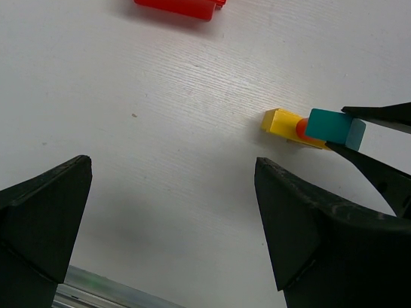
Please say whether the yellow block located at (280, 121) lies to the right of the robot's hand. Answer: Yes
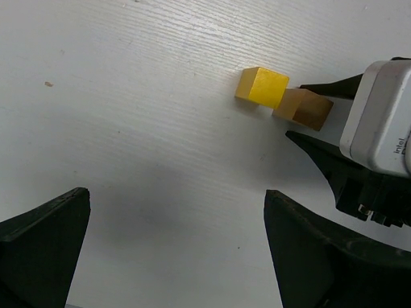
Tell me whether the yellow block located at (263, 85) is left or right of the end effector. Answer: right
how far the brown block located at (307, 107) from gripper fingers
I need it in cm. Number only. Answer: 13.8
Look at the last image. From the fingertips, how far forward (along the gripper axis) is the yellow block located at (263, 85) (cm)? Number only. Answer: 10.5
